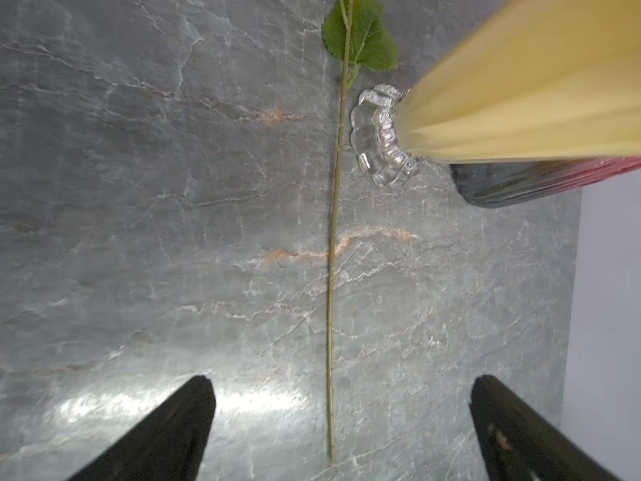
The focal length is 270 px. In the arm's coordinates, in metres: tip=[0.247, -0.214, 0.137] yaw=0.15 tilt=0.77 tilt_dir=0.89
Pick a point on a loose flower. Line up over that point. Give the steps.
Loose flower: pixel (331, 266)
Going straight down, the gripper lands at: (239, 314)
Error right in the picture ≈ 0.075 m
Error up in the picture ≈ 0.029 m
Picture right, in the arm's axes = (cos(yaw), sin(yaw)) = (cos(0.15), sin(0.15)) = (0.989, 0.149)
Picture up, in the arm's axes = (-sin(yaw), cos(yaw)) = (-0.149, 0.989)
Move = error right × picture right + error up × picture up = 0.075 × (0.989, 0.149) + 0.029 × (-0.149, 0.989) = (0.070, 0.040) m
New position = tip + move = (0.247, -0.214) + (0.070, 0.040) = (0.317, -0.174) m
Distance to move = √(0.070² + 0.040²) = 0.081 m
Already lined up (within 0.02 m)? 0.081 ≥ 0.02, so no
